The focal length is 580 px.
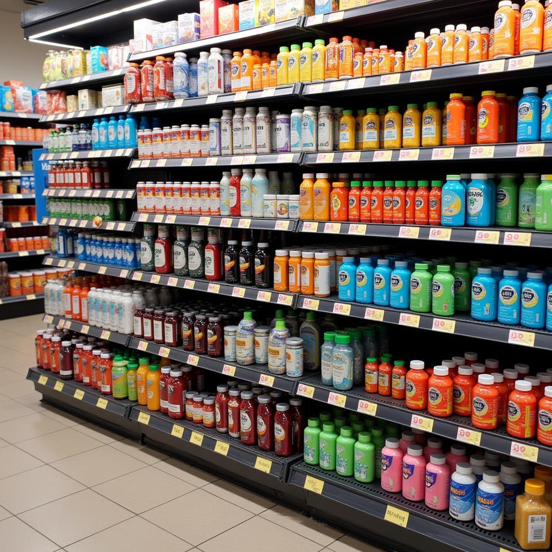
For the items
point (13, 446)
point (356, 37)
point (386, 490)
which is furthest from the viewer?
point (13, 446)

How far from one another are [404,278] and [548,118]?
2.95ft

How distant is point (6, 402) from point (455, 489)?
3.72 metres

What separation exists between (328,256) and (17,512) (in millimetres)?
2133

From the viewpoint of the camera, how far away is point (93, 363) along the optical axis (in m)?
4.32

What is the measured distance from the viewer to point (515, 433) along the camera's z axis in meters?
2.34

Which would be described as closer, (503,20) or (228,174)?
(503,20)

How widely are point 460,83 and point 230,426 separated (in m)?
2.23

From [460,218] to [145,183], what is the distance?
7.38 ft

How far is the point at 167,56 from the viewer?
3.93 m

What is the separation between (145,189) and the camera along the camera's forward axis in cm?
397

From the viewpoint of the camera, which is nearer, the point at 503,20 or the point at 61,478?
the point at 503,20

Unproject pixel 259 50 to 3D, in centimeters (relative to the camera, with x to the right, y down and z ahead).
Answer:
(-10, -146, 376)

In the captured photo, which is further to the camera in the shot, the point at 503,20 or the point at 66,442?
the point at 66,442

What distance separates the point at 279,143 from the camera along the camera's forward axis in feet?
10.4

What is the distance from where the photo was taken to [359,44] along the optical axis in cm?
295

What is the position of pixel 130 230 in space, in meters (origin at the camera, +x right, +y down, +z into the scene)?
(-1.01, -0.32, 4.06)

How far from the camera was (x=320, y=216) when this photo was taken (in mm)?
3029

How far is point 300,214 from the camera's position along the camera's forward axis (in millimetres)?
3119

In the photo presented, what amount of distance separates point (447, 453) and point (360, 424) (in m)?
0.46

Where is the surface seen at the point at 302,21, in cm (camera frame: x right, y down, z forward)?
(14, -130, 298)

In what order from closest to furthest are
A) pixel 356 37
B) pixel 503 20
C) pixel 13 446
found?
pixel 503 20, pixel 356 37, pixel 13 446

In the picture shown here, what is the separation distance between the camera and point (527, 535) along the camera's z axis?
2272 mm
